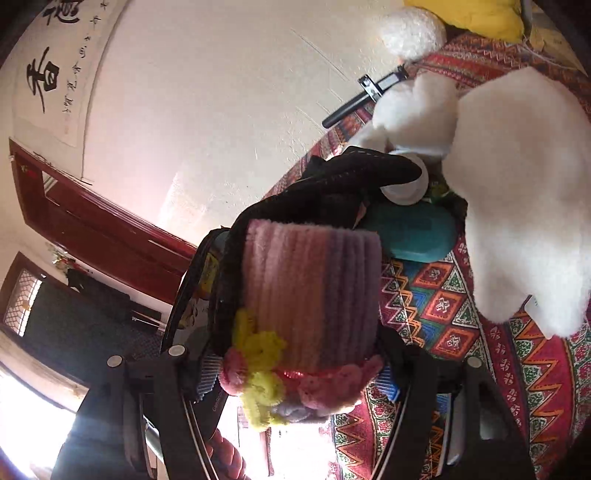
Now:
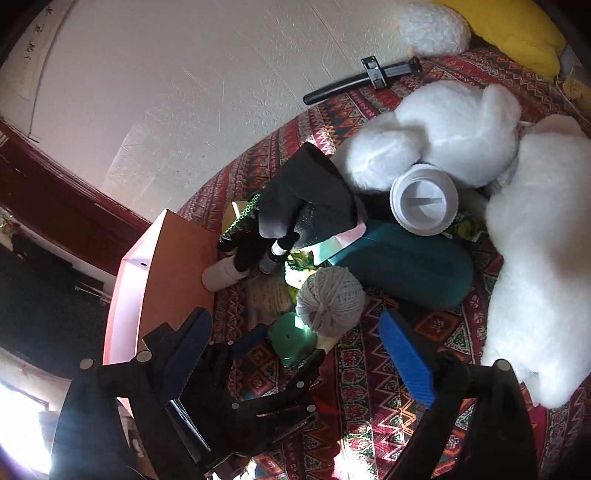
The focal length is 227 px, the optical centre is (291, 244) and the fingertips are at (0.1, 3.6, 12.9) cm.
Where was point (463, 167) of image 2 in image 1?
[420, 146]
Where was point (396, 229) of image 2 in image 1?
[391, 206]
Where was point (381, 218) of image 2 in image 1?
[377, 201]
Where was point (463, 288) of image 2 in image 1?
[451, 239]
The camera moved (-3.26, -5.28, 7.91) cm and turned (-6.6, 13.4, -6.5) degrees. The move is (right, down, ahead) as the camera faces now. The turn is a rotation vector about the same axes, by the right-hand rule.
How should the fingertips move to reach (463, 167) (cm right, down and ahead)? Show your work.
In image 1: (420, 146)
Lens distortion: too large to triangulate
Estimated depth ≈ 13.0 cm
Right of the camera ≈ 13.2 cm
Down from the camera ≈ -5.9 cm
Offset = (right, down, depth) - fingertips = (13.2, -5.9, 13.0) - (0.1, 3.6, 12.9) = (13.1, -9.5, 0.1) cm
Would closing now pinch that exact spot? no
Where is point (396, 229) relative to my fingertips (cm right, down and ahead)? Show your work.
In image 1: (391, 206)
Lens distortion: small
Without the rotation = (391, 206) rotated by (6.6, -13.4, 6.5) degrees = (339, 190)
Shift in x = 339 - 396 = -57 px
Pixels from centre = 339 - 291 = 48 px
Depth = (focal length · move right - pixels from centre · move ahead) / shift = (227 · (-3.26) - 48 · 7.91) / (-57) = (-740.02 - 379.68) / (-57) = -1119.7 / (-57) = 19.6 cm
Right of the camera ≈ 9.8 cm
Down from the camera ≈ -1.3 cm
Offset = (right, down, depth) - fingertips = (9.8, -1.3, 19.6) - (0.1, 3.6, 12.9) = (9.7, -4.9, 6.7) cm
Would closing now pinch that exact spot? no
